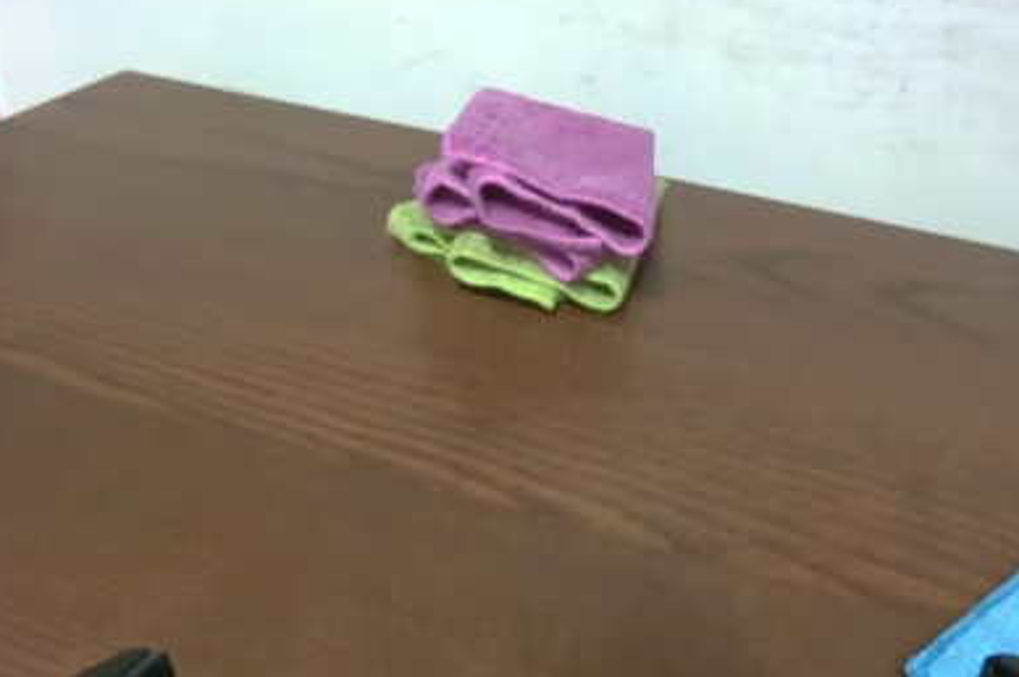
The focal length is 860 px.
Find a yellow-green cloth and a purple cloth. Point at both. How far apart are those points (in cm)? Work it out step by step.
Yellow-green cloth: at (487, 263), depth ≈ 44.2 cm
Purple cloth: at (539, 177), depth ≈ 42.2 cm
Gap in the image plane ≈ 4.9 cm
Depth gap = 44.2 - 42.2 = 2.0 cm
Total distance = sqrt(gap in the image plane^2 + depth gap^2) = sqrt(4.9^2 + 2.0^2) = 5.3 cm
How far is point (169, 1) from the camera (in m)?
0.70
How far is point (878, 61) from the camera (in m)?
0.57
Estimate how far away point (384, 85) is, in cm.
68.5
